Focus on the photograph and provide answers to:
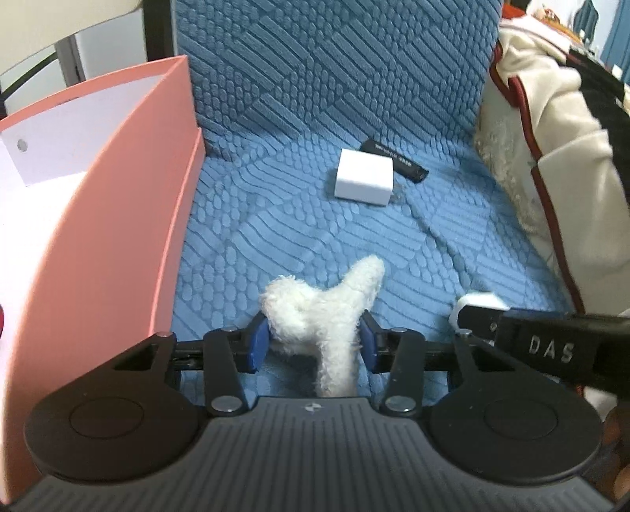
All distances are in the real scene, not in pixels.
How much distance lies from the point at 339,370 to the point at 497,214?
268 millimetres

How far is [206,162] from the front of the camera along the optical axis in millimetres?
304

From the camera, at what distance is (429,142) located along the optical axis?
0.347 metres

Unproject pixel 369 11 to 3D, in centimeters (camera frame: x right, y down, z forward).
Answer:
(5.6, -24.0, 22.6)

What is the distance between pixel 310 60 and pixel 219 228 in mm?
194

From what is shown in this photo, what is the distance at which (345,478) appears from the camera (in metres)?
0.040

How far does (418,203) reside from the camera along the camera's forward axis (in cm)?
28.6

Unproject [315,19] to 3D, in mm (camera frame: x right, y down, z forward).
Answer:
(1, -224, 228)

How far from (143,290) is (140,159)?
79mm

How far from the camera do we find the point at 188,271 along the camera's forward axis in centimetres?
21.6

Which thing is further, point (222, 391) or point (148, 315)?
point (148, 315)

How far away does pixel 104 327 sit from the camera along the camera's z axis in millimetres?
104

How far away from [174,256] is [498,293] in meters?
0.269

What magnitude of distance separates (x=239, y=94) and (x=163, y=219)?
16.7 centimetres

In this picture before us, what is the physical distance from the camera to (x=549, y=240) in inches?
9.54

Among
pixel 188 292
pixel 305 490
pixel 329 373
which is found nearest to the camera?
pixel 305 490

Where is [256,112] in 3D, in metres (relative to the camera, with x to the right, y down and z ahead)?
(-0.064, -0.148, 0.295)

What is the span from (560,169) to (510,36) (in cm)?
19.1

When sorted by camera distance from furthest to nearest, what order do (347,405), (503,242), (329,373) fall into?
(503,242) → (329,373) → (347,405)

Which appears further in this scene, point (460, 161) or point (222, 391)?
point (460, 161)

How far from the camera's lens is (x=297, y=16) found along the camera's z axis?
0.729 ft

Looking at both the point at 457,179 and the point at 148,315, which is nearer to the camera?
the point at 148,315

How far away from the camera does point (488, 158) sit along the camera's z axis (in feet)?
1.050
